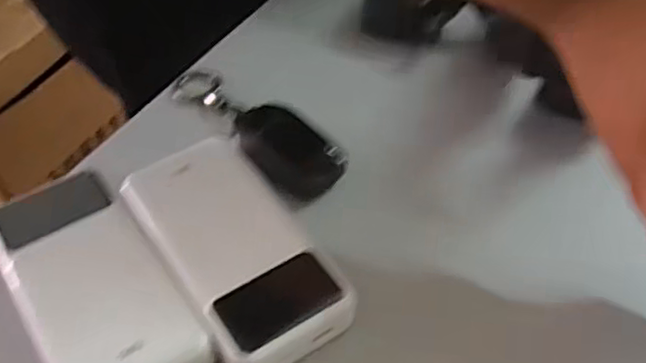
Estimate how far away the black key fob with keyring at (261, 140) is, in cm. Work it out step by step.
Edge pixels: (189, 70), (330, 189)
Physical size ≈ 11.8 cm
Size in pixels = √((330 − 189)² + (189 − 70)²) = 185 px
Focal length ≈ 650 px
Distance = focal length × physical size ÷ size in pixels = 650 × 11.8 ÷ 185 = 41.5 cm
